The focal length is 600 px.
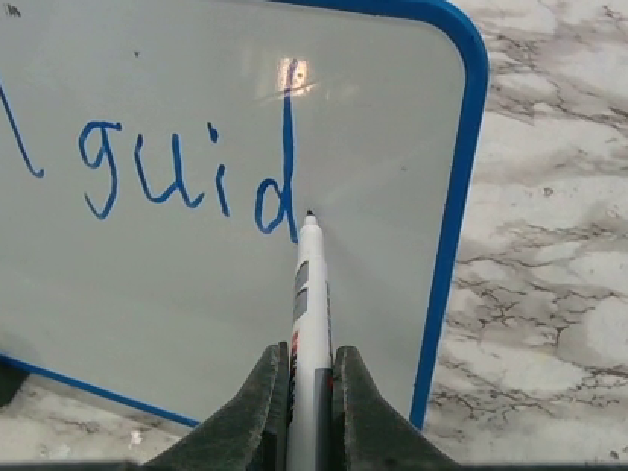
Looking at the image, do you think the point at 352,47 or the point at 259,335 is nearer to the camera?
the point at 352,47

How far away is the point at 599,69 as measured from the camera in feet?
1.445

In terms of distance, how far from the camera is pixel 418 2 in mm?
158

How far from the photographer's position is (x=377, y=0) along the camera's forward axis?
0.162 meters

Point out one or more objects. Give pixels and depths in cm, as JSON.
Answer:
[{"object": "marker", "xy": [306, 280], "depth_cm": 16.1}]

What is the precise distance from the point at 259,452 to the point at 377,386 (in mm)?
150

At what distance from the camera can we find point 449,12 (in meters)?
0.156

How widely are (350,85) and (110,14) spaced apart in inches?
3.21

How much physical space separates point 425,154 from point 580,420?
0.193m

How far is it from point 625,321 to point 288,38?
0.251 metres

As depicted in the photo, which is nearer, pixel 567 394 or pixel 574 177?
pixel 567 394

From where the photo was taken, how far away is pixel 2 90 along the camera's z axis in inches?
9.06

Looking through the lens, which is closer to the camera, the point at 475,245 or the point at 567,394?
the point at 567,394

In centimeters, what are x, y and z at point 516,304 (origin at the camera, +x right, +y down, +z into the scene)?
(11.6, 4.0, 33.3)

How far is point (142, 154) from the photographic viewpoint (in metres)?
0.219

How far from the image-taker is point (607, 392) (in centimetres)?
29.6

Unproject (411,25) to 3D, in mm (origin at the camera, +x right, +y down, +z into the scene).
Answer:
(26, -55, 161)

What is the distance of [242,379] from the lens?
0.262 metres
